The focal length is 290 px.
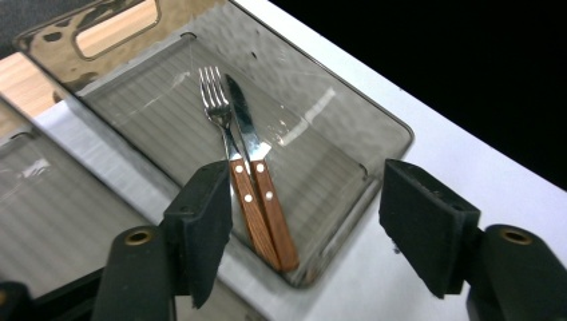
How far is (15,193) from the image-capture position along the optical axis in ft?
0.74

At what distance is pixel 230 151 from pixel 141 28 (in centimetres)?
14.9

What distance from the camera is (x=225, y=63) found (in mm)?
325

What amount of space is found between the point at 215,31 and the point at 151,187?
0.18m

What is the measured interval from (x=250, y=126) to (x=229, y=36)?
97mm

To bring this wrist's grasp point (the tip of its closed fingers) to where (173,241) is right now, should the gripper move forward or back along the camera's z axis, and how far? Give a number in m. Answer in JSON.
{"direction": "back", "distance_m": 0.046}

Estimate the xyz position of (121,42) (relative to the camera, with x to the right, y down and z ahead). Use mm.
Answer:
(-154, -112, 273)

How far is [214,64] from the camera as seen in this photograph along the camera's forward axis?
1.055ft

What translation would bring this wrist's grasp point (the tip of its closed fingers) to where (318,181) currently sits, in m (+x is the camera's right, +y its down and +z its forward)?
(0.025, 0.012, 0.166)

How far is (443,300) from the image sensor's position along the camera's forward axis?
25.1 cm

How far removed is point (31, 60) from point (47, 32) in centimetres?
2.8

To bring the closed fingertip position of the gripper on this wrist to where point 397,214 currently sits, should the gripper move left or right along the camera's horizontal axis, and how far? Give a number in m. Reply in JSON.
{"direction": "right", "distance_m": 0.026}

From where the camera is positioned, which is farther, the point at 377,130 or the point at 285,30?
the point at 285,30

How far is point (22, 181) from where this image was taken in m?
0.23

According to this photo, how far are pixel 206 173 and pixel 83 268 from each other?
0.616ft

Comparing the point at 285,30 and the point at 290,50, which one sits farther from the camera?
the point at 285,30

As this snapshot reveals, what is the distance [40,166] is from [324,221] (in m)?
0.24

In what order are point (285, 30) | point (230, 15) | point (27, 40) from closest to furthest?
point (27, 40)
point (230, 15)
point (285, 30)

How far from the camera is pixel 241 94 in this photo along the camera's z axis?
0.31 m

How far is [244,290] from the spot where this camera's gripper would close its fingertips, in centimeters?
15.1

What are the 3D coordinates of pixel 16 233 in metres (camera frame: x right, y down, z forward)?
(-0.196, 0.054, 0.212)

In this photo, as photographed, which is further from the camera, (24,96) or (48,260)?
(24,96)

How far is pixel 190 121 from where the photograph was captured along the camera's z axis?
0.930 ft

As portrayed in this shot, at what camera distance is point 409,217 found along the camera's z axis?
0.278 ft

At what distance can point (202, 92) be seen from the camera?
301 millimetres

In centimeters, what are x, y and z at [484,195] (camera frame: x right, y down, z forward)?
(21.6, 3.8, 30.9)

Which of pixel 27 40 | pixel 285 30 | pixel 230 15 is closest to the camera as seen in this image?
pixel 27 40
